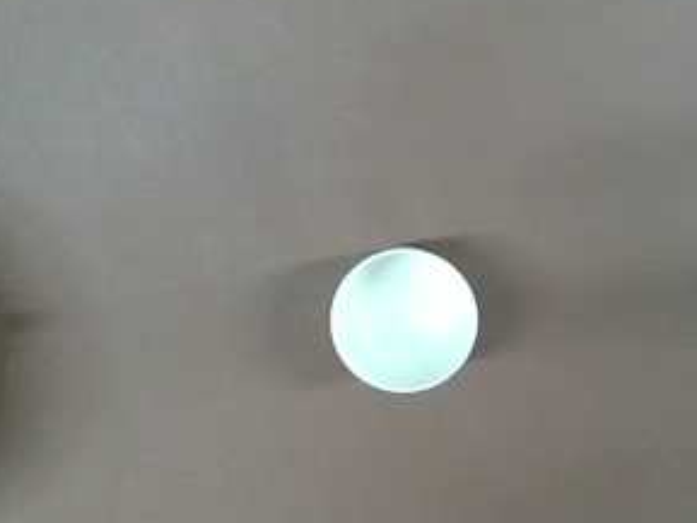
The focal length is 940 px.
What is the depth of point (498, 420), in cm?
58.6
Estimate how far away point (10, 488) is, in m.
0.595
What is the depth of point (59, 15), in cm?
54.3
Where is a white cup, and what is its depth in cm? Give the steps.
Location: (406, 309)
Opposite edges: (331, 320), (476, 320)
Apparent size = 476 − 331 = 145 px
Physical size ≈ 7.6 cm
Distance = focal length × physical size ÷ apparent size = 940 × 7.6 ÷ 145 = 49.3 cm
